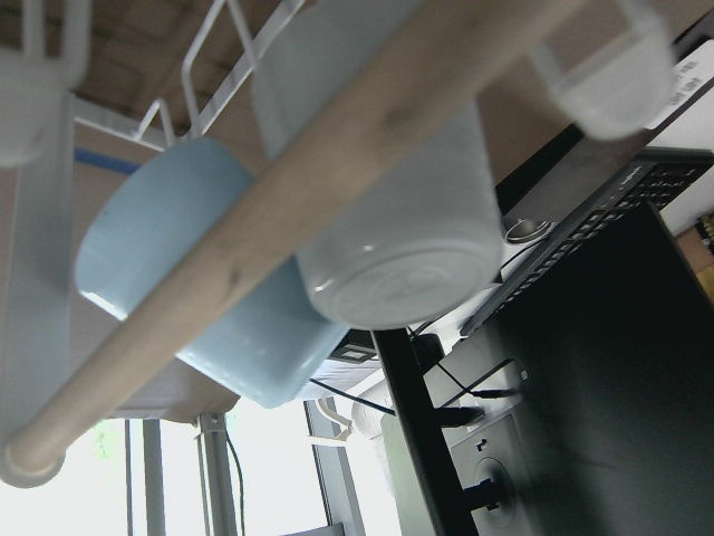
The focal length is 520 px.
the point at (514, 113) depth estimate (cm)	33.3
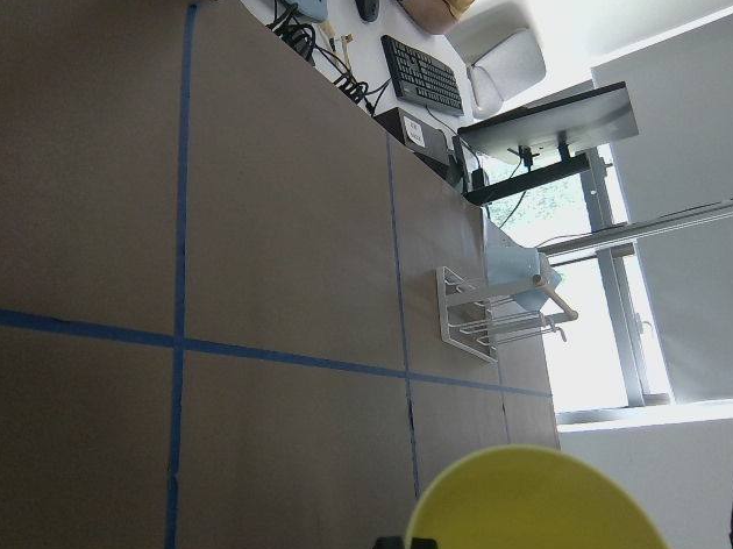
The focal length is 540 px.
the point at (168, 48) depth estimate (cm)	50.5
